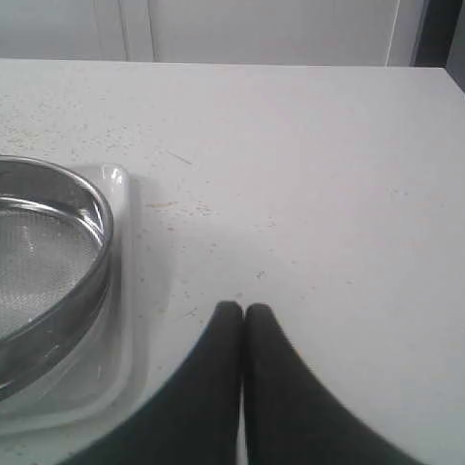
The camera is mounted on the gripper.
For the next grasp on the tray located at [124, 321], shift left or shift right?
=> left
Should the TCP slide left or right to align with the sieve located at [3, 272]?
=> left
Suppose you drive the end effector forward by 40 centimeters. Would you still come up short of the sieve located at [3, 272]? (Y/N)
=> N
